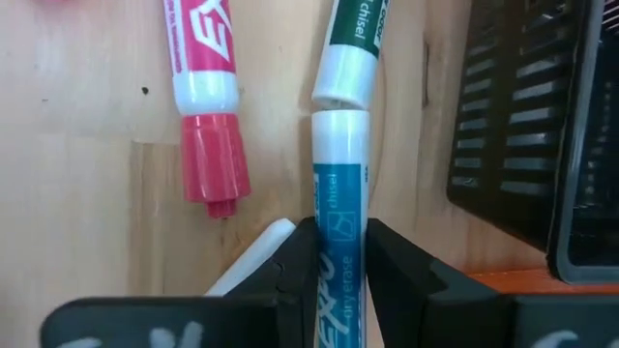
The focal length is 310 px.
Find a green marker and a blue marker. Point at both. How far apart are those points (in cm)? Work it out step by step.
Green marker: pixel (351, 51), depth ≈ 8.5 cm
Blue marker: pixel (340, 126), depth ≈ 8.5 cm
Difference across the image ≈ 2.1 cm
Depth difference = 8.5 - 8.5 = 0.0 cm
Distance = √(difference across the image² + depth difference²) = √(2.1² + 0.0²) = 2.1 cm
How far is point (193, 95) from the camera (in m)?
0.07
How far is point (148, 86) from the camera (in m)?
0.09
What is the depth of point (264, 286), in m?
0.06
